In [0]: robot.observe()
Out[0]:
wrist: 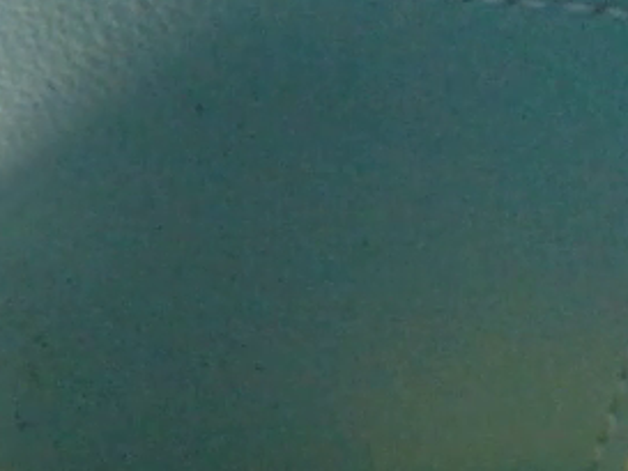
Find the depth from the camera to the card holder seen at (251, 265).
6.1cm

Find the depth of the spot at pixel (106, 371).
6.4cm

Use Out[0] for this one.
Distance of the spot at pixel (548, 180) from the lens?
6.2cm

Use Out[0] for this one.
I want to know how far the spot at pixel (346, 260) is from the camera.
6.1cm

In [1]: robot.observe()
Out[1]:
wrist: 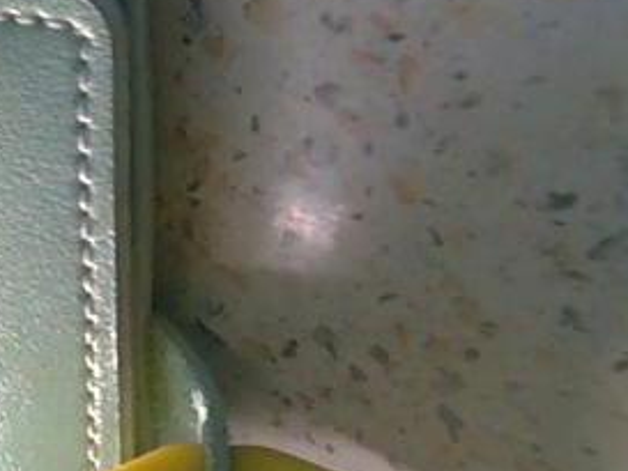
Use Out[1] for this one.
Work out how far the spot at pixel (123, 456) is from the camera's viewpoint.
9.5cm

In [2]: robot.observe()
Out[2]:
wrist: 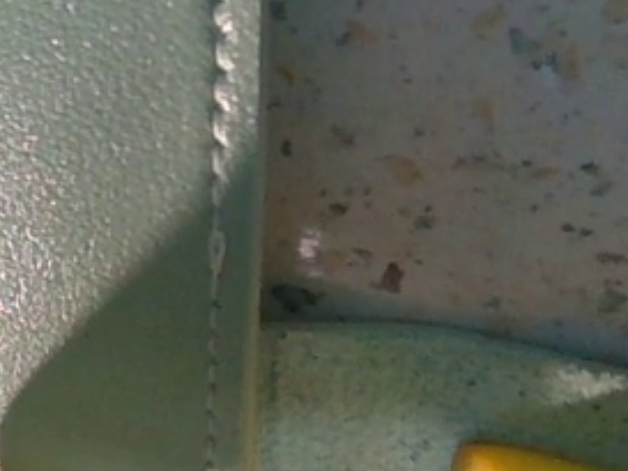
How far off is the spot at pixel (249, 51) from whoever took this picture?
7.1cm

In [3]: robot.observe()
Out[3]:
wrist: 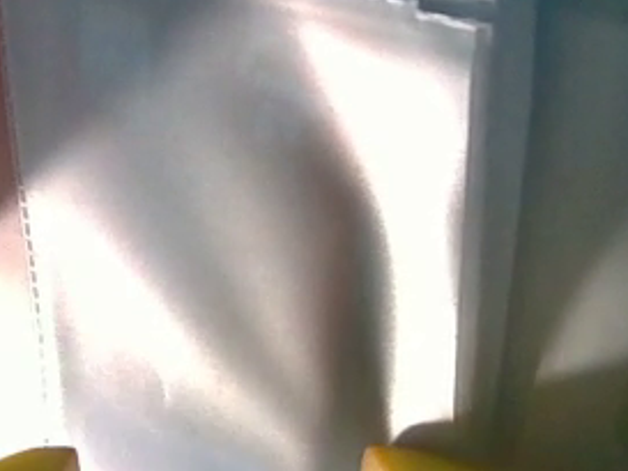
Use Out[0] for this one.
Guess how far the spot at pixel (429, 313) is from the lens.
6.3cm

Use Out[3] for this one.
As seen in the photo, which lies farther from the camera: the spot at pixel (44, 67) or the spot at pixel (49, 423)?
the spot at pixel (49, 423)

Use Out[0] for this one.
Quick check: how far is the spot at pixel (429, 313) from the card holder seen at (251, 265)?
1.3cm

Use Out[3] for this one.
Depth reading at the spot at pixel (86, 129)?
9.7cm

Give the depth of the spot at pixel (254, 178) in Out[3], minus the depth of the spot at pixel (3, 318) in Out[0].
2.5cm

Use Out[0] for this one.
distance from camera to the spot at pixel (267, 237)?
6.0cm

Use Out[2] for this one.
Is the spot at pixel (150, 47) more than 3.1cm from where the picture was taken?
yes

